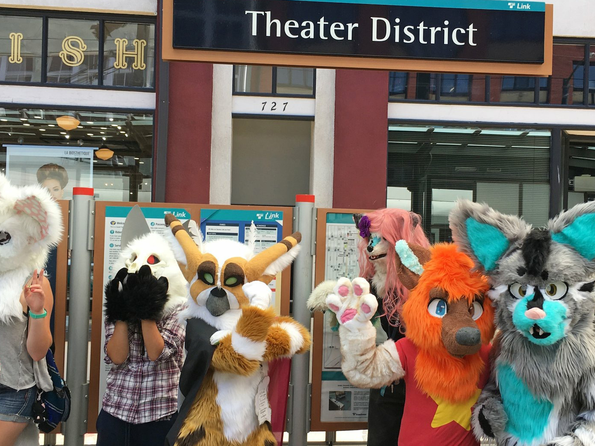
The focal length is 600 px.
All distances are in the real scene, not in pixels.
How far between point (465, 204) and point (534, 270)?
0.42m

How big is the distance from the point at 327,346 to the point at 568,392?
5.51ft

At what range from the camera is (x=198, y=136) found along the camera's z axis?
8.10 metres

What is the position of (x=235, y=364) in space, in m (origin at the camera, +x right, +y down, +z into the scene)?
(-0.25, 0.57, 2.44)

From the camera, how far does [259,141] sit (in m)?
8.71

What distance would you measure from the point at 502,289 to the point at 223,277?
1.18 m

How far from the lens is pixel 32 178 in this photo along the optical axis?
8113mm

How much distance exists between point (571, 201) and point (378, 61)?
22.2 ft

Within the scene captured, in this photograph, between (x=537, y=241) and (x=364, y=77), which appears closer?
(x=537, y=241)

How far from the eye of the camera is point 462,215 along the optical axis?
2.68 metres

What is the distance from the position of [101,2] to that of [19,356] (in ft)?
21.0

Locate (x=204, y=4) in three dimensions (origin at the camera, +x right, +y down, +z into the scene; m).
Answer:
(-0.43, -1.01, 2.77)

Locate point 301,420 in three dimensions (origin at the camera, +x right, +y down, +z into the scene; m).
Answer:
(0.02, 1.22, 3.69)

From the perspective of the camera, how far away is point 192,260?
263cm

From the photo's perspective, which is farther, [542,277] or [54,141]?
[54,141]

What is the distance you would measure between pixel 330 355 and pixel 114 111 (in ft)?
18.2

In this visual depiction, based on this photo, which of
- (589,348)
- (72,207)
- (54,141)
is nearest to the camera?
(589,348)

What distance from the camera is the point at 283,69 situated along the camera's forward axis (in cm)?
827

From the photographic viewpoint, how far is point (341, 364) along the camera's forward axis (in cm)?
264

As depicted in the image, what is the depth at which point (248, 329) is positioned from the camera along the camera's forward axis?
2432mm

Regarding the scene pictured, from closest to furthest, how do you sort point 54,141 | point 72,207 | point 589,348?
point 589,348, point 72,207, point 54,141

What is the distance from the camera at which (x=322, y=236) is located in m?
3.83

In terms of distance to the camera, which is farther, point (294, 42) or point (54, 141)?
point (54, 141)
